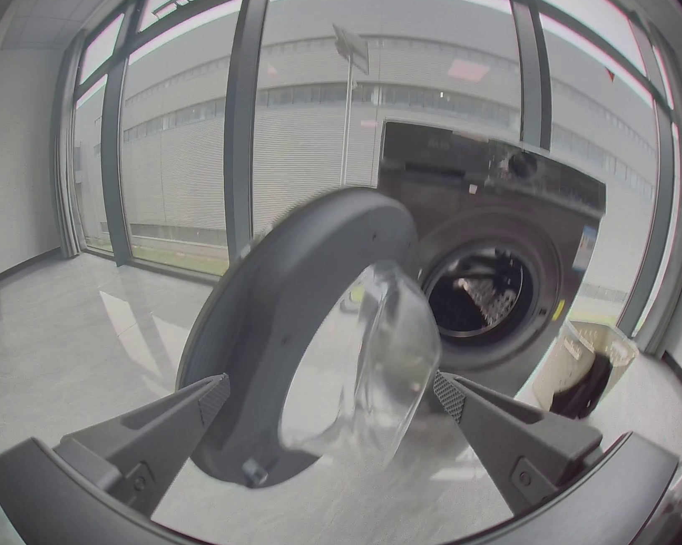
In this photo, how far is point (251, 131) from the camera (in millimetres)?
985

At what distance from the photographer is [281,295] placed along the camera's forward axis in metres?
0.13

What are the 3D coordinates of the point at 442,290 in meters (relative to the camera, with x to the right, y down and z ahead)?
(0.365, 0.064, 0.742)

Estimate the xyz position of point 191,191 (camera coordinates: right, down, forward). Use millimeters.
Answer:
(-981, -536, 1182)

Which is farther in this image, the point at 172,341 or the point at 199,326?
the point at 172,341

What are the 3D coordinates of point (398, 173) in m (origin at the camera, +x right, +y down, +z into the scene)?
(0.115, -0.195, 0.400)

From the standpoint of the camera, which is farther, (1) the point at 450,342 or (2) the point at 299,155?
(2) the point at 299,155

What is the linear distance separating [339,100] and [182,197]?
1.18m

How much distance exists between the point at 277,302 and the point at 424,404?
2.409 ft

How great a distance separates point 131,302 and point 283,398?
1.60m

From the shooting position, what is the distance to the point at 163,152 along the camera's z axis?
1.10 metres

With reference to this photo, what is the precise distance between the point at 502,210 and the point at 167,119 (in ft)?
6.08

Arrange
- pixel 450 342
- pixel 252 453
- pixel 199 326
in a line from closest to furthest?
1. pixel 199 326
2. pixel 252 453
3. pixel 450 342

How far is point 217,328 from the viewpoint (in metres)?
0.12

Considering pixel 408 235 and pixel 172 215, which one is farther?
pixel 172 215

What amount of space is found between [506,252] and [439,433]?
23.87 inches

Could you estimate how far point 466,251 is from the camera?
17.35 inches

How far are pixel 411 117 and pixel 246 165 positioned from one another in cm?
87.4

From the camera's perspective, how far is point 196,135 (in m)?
1.02

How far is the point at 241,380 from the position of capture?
131 millimetres

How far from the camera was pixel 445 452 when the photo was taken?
20.71 inches

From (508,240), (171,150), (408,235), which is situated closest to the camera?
(408,235)

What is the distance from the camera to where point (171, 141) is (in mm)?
1061
